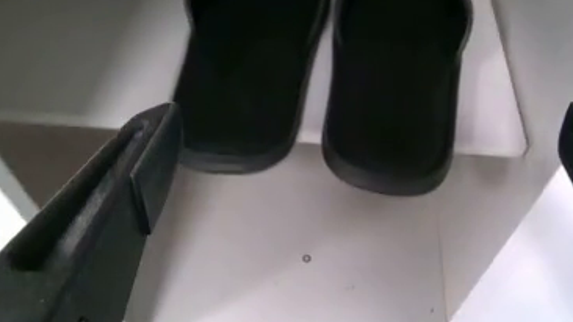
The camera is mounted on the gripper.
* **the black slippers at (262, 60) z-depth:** 32 centimetres
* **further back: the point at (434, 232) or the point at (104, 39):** The point at (434, 232)
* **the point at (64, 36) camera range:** 35 centimetres
